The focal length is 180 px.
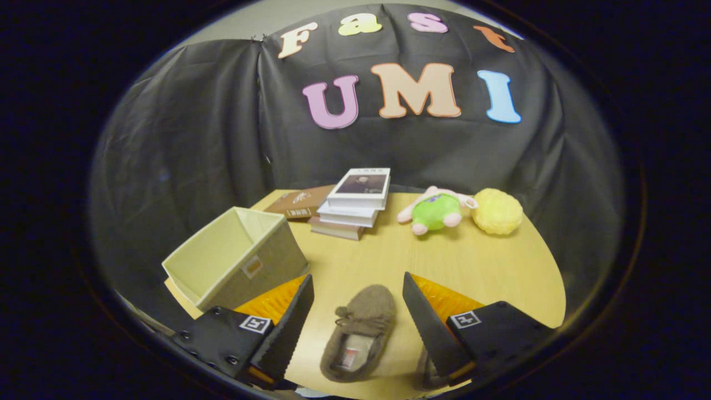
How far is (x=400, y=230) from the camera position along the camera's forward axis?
20.18 inches

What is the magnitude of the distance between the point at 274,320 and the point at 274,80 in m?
1.226

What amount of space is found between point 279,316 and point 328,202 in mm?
491

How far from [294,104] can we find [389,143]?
1.922ft

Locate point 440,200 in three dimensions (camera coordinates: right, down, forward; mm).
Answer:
(211, -19, 447)

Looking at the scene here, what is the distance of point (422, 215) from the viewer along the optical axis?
0.466 metres

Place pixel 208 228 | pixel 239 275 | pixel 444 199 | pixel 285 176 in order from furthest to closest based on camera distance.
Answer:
pixel 285 176 > pixel 444 199 > pixel 208 228 > pixel 239 275

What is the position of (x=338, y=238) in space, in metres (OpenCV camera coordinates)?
(-0.060, 0.102, 0.508)

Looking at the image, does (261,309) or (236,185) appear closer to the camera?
(261,309)

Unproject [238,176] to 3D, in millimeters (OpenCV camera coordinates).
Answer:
(-666, -190, 831)

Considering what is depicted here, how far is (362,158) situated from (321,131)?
273 millimetres

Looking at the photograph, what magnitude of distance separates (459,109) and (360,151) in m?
0.521

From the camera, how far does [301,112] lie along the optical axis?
0.819 m

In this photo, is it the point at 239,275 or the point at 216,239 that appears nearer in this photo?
the point at 239,275

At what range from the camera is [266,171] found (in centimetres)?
98.1

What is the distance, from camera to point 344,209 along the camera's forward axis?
51.3 centimetres

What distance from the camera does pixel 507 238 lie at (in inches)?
15.93

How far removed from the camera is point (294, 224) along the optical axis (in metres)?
0.584

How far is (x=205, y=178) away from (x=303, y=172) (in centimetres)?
56.9

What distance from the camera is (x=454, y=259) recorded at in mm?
387

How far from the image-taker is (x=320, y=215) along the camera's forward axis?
1.731ft

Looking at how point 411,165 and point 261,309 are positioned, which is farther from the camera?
point 411,165

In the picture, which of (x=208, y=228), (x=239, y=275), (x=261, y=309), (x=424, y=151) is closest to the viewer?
(x=261, y=309)
